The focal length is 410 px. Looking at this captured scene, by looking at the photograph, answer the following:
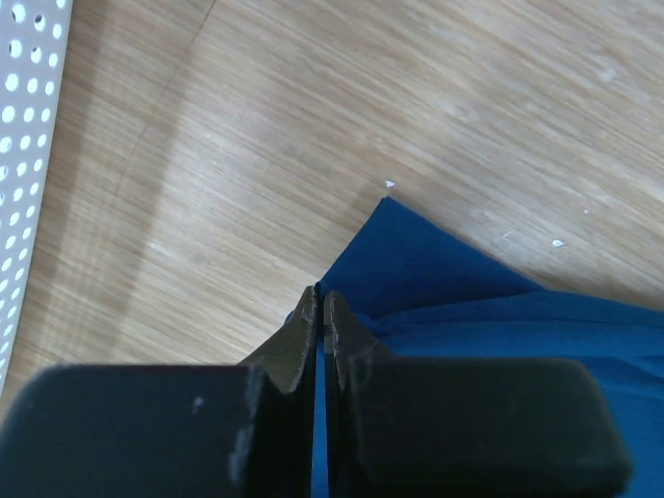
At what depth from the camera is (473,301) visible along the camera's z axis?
190mm

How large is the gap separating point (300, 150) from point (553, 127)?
0.358 ft

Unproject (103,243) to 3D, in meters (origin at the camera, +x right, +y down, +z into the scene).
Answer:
(-0.115, -0.004, 0.203)

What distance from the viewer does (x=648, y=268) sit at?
0.185 meters

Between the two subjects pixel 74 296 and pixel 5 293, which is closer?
pixel 5 293

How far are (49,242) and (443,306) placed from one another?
0.199m

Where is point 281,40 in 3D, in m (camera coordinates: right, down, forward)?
(-0.022, -0.088, 0.170)

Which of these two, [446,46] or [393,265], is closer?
[446,46]

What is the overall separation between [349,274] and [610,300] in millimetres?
121

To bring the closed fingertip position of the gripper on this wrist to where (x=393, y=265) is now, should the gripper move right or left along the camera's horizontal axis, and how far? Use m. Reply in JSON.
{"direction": "right", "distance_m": 0.032}

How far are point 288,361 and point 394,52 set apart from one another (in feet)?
0.456

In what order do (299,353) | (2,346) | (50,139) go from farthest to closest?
(2,346), (50,139), (299,353)

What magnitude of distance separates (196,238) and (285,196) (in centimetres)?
4.9

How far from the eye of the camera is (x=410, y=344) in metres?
0.186

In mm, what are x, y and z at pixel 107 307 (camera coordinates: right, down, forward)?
(-119, 30, 214)

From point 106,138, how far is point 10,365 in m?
0.147

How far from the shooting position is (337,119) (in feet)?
0.582

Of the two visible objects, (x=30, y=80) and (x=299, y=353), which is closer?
(x=299, y=353)

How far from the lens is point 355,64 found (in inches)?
6.71

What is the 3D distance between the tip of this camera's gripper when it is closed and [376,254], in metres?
0.050

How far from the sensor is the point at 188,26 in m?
0.171

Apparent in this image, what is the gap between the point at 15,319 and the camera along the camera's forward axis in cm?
20.8

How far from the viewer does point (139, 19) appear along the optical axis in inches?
6.75

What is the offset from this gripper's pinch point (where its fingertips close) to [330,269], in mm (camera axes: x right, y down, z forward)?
(2, -10, 48)

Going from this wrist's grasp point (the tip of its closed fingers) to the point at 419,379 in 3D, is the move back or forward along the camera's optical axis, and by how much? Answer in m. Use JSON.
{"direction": "back", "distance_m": 0.115}

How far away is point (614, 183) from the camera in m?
0.176

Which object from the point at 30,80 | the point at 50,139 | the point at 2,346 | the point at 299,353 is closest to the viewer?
the point at 299,353
